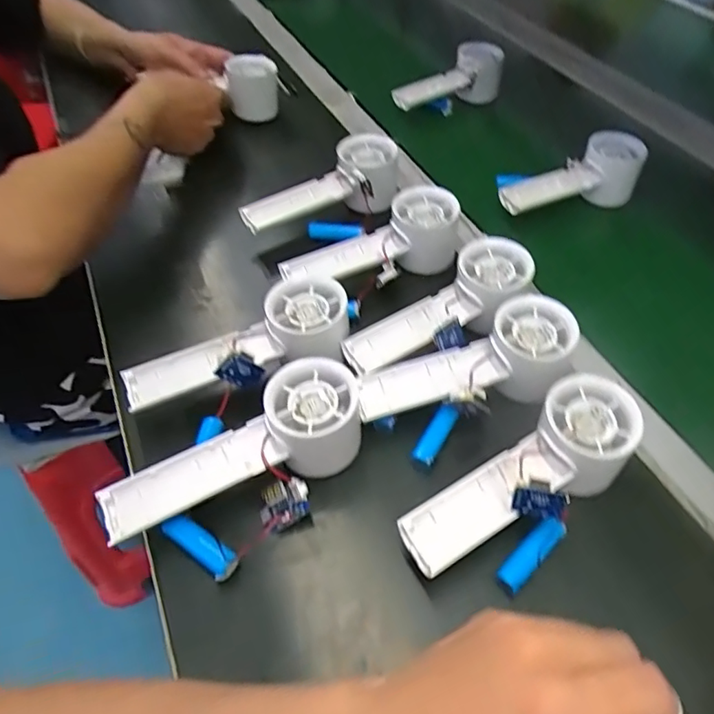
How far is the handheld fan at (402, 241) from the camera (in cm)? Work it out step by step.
Endpoints: (278, 265), (455, 256)
Actual span ≈ 15.4 cm
Apparent span = √((455 - 278)² + (265 - 256)²) = 177 px
Focal length ≈ 550 px
Distance = focal length · actual span / apparent span = 550 · 15.4 / 177 = 47.9 cm
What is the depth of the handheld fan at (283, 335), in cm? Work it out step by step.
Endpoints: (119, 373), (348, 313)
Actual span ≈ 16.8 cm
Apparent span = √((348 - 119)² + (373 - 313)²) = 237 px
Distance = focal length · actual span / apparent span = 550 · 16.8 / 237 = 39.0 cm
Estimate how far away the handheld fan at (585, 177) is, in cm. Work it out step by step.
Endpoints: (512, 215), (641, 139)
Actual span ≈ 15.3 cm
Apparent span = √((641 - 512)² + (215 - 139)²) = 150 px
Distance = focal length · actual span / apparent span = 550 · 15.3 / 150 = 56.1 cm
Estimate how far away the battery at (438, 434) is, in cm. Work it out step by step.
Endpoints: (454, 403), (418, 464)
Actual span ≈ 4.7 cm
Apparent span = √((454 - 418)² + (464 - 403)²) = 71 px
Distance = focal length · actual span / apparent span = 550 · 4.7 / 71 = 36.4 cm
